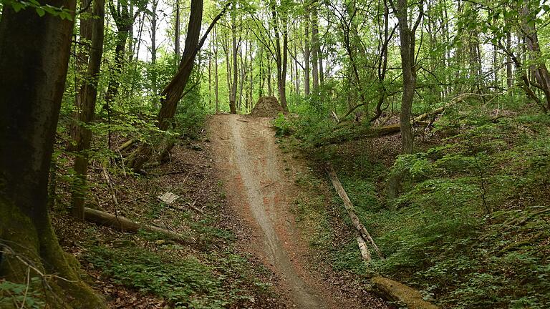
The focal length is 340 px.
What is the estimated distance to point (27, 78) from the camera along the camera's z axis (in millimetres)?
3398

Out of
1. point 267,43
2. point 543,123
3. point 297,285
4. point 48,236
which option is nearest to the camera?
point 48,236

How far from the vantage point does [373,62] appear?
53.1 ft

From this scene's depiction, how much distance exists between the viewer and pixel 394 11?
12.0 meters

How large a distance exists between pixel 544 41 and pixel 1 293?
18496mm

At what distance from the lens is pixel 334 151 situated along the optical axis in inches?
629

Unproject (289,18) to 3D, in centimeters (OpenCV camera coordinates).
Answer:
(92, -854, 2131)

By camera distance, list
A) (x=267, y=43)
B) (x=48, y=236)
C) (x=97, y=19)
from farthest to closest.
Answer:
1. (x=267, y=43)
2. (x=97, y=19)
3. (x=48, y=236)

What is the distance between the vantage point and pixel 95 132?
743 centimetres

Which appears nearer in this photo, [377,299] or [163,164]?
[377,299]

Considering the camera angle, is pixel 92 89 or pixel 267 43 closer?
pixel 92 89

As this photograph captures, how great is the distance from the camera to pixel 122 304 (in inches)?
183

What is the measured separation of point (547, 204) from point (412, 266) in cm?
301

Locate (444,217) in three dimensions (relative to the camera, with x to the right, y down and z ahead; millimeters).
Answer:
(3907, 1445, 7812)

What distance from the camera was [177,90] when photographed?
37.2 ft

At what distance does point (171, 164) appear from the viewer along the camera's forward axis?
45.6 ft

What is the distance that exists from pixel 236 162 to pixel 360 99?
655 cm

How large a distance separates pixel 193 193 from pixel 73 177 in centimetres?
690

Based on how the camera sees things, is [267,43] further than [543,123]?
Yes

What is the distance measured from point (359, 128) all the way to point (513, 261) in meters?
10.3

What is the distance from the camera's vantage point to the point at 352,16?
1430 centimetres

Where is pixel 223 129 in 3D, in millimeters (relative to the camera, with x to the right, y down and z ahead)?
(-2961, -1450, 19312)

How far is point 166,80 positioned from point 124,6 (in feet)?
8.70
